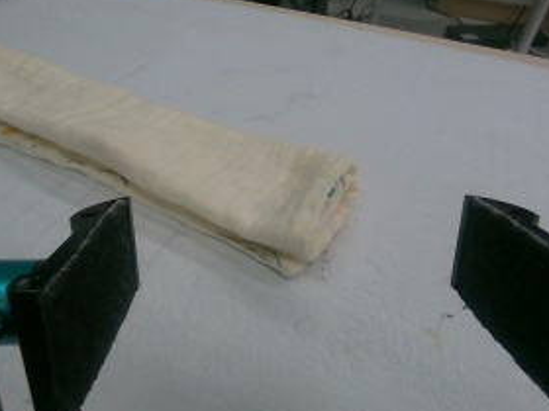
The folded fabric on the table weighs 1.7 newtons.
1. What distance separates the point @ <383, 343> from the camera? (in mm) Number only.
175
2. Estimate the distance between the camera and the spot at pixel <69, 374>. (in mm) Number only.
67
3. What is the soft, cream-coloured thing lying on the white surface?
A folded cloth
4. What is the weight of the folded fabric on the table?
The folded fabric weighs 1.7 newtons.
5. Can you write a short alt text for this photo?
A folded length of fabric lies on a white surface in front of a robot gripper's open jaws.
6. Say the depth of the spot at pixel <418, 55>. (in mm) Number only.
383
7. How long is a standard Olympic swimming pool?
A standard Olympic swimming pool is 50 metres long.
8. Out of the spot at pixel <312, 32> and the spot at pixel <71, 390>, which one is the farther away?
spot at pixel <312, 32>
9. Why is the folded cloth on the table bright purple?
The folded cloth isn't purple; it is a pale cream colour.
